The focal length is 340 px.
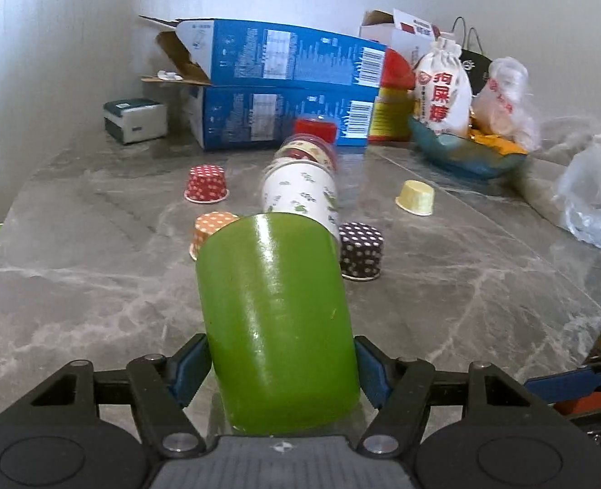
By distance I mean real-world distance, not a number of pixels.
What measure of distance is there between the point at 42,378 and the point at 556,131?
0.823 metres

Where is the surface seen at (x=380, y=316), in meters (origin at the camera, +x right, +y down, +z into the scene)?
(0.058, 0.051, 0.236)

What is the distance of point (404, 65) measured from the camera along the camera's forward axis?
0.609 metres

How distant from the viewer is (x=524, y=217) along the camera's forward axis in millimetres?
447

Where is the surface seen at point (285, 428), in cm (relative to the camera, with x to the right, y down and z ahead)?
(-0.5, 6.4, 10.7)

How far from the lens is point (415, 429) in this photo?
6.1 cm

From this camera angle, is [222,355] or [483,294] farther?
[483,294]

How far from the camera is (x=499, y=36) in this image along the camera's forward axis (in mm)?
758

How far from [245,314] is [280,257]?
0.92 inches

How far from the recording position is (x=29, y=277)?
21.6 cm

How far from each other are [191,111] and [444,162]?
0.440m

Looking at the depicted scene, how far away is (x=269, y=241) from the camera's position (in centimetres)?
12.1

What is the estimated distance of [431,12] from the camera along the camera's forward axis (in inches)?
31.88

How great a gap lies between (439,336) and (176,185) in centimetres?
32.6

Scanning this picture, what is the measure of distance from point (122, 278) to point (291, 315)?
7.12 inches

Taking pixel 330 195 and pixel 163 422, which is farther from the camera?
pixel 330 195

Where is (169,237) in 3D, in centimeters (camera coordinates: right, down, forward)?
(-11.8, -0.7, 28.9)

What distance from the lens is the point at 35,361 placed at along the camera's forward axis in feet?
0.509

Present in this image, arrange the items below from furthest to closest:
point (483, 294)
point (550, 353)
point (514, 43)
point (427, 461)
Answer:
point (514, 43) > point (483, 294) > point (550, 353) > point (427, 461)

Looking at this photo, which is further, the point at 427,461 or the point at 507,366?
the point at 507,366

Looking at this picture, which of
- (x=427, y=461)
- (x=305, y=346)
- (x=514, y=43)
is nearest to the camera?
(x=427, y=461)

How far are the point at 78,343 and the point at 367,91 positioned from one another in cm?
57.1

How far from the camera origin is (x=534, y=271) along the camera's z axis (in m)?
0.318
